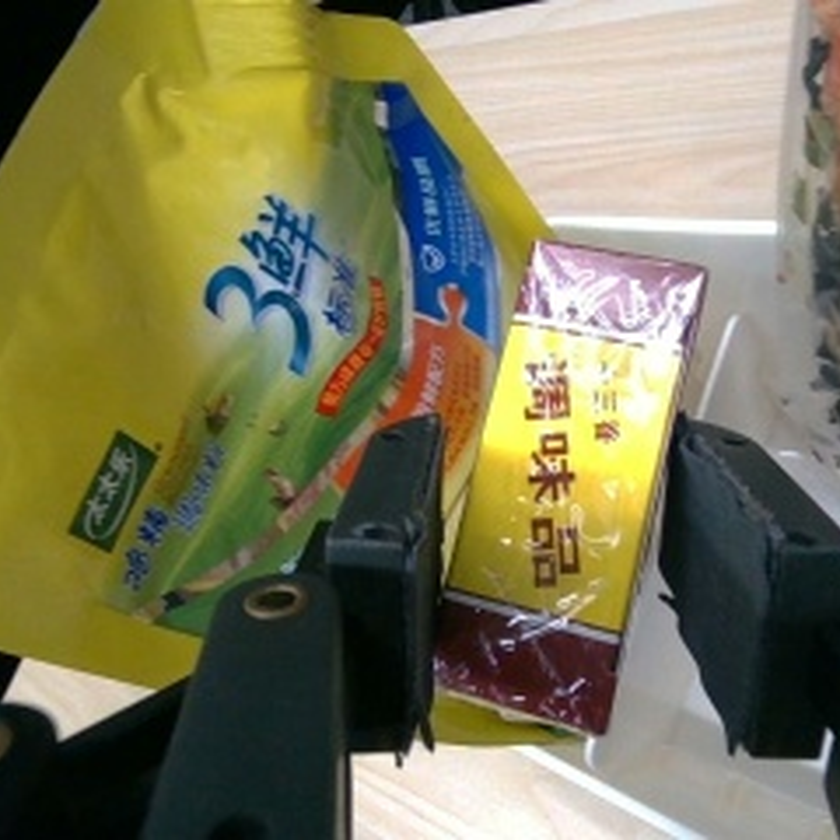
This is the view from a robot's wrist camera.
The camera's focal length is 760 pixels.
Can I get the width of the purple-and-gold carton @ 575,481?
2 cm

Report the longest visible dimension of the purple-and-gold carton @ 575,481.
6 cm

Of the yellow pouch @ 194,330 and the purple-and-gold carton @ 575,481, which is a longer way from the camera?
the yellow pouch

